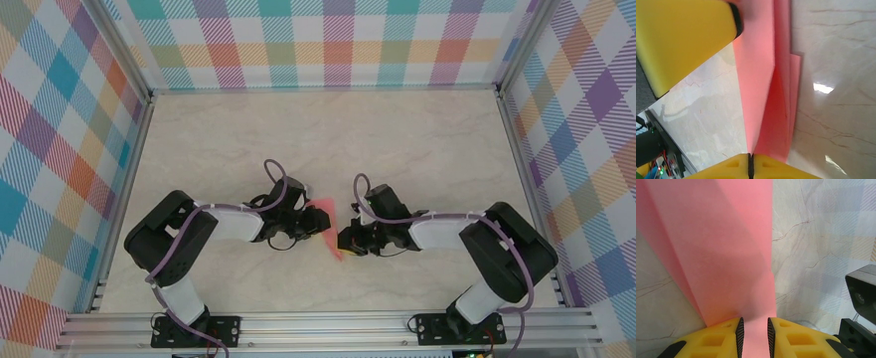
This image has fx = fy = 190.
Q1. Point the gripper at the paper plane at 762,71: going by the camera picture, up or down?
A1. Up.

Q2. To get my fingers lined up with the paper plane at 762,71, which way and how far do I move sideways?
A2. Right 0.6 centimetres.

Q3. Along the approach direction, how far is the paper plane at 762,71 past the fingertips?
A3. 2.1 centimetres.

